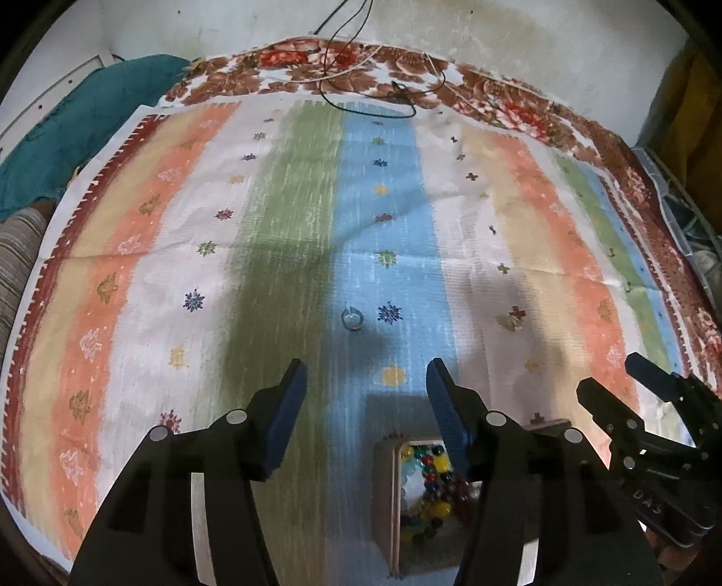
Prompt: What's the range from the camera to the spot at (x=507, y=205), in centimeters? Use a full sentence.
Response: In camera coordinates, the spot at (x=507, y=205) has a depth of 36.1 cm.

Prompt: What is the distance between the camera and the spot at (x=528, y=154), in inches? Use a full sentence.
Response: The camera sees the spot at (x=528, y=154) at a depth of 18.8 in.

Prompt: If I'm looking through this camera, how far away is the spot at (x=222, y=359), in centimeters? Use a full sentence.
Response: The spot at (x=222, y=359) appears at a camera distance of 20.8 cm.

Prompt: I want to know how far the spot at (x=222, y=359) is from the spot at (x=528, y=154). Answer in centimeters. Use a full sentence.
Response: In the real scene, the spot at (x=222, y=359) and the spot at (x=528, y=154) are separated by 66.1 cm, point to point.

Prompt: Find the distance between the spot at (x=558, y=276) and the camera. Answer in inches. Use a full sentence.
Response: The spot at (x=558, y=276) sits 12.1 in from the camera.

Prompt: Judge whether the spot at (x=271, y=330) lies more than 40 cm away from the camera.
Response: No

